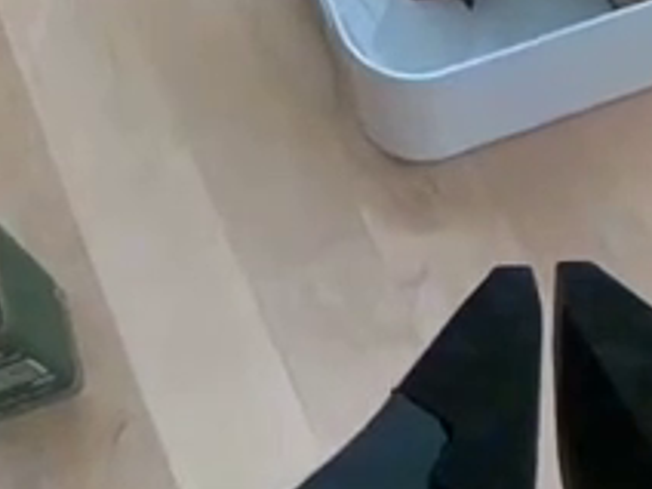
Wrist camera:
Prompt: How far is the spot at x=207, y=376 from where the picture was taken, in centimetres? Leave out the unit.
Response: 35.5

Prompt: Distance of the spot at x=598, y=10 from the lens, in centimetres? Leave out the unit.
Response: 38.9

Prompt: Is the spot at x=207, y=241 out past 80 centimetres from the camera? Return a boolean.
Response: false

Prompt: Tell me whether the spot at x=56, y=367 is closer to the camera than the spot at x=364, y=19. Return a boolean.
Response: true

